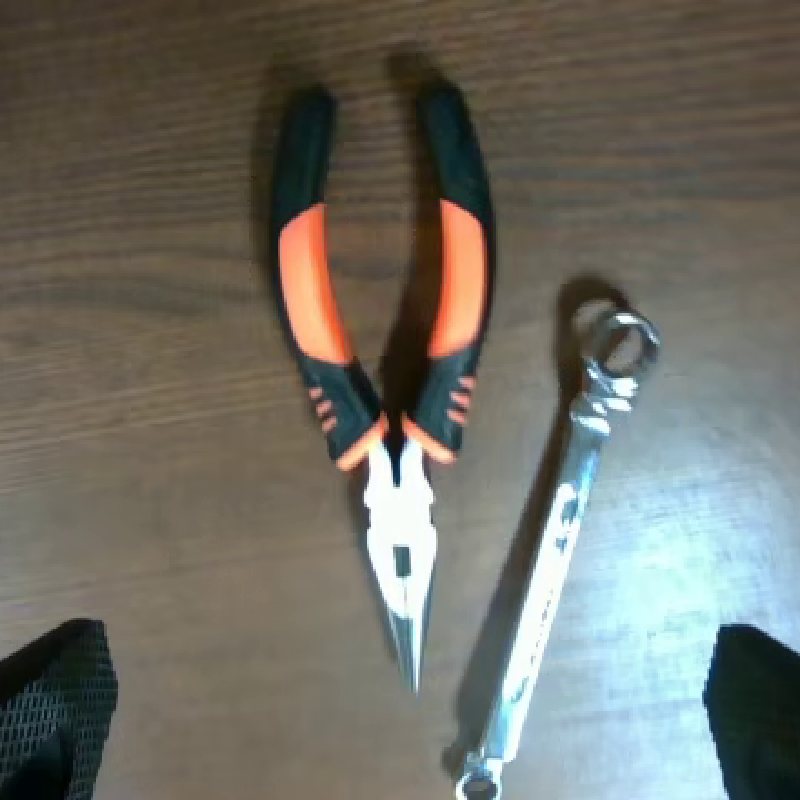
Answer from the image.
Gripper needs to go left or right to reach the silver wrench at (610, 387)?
Right
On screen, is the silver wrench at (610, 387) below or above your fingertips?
Above
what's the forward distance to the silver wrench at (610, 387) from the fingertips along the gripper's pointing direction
106 mm
